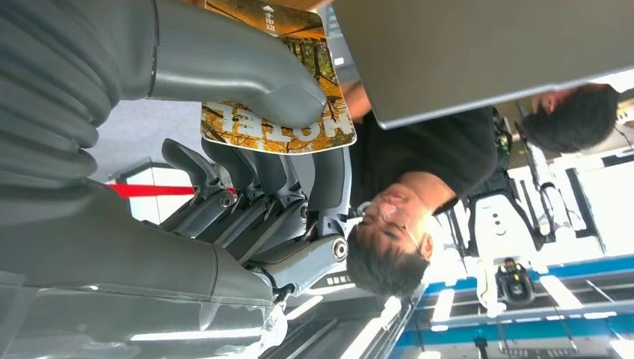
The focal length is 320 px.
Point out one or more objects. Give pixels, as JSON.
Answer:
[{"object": "card", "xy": [299, 131]}]

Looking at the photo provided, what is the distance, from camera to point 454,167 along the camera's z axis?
2.328 feet

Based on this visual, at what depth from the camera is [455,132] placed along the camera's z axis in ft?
2.320

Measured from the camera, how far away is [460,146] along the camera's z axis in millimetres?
706
